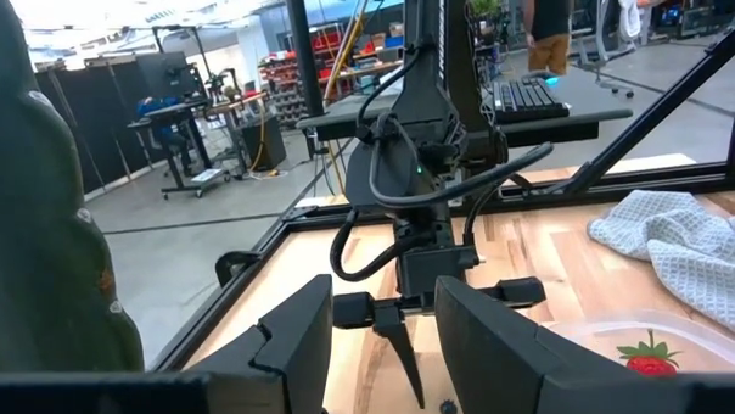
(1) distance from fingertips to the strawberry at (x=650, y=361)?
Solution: The strawberry at (x=650, y=361) lies roughly 0.430 m from the fingertips.
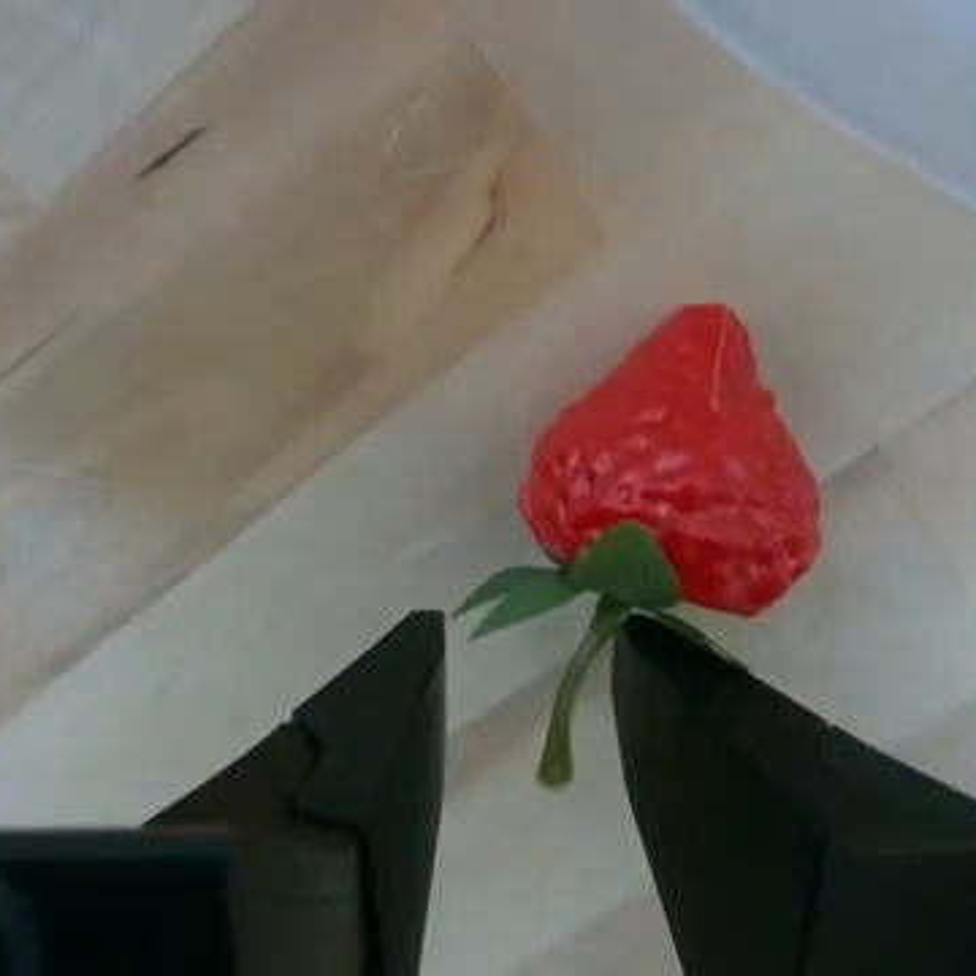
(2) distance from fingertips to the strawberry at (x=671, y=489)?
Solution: The strawberry at (x=671, y=489) lies roughly 0.030 m from the fingertips.
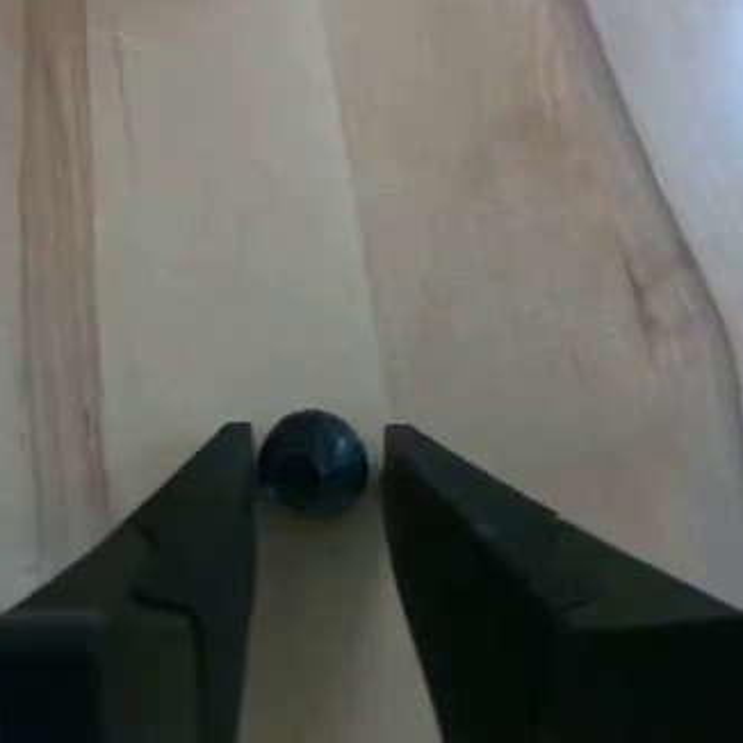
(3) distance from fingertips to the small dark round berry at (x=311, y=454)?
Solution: The small dark round berry at (x=311, y=454) lies roughly 0.007 m from the fingertips.
